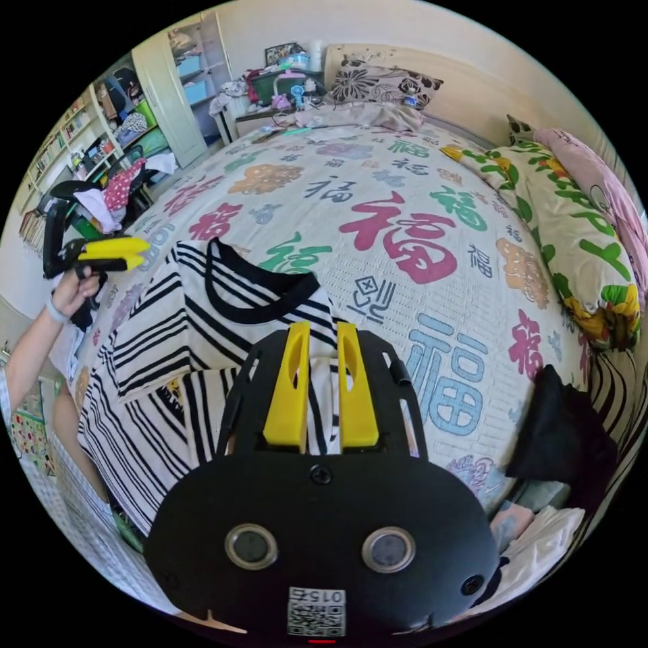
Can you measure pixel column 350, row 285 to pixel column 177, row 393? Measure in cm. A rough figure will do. 32 cm
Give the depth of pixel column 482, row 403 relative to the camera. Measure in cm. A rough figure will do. 21 cm
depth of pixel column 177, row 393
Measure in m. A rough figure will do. 0.24 m
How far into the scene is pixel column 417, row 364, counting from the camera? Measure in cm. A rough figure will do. 24 cm
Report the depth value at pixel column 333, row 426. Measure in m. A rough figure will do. 0.21 m
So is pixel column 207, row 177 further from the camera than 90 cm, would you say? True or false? false
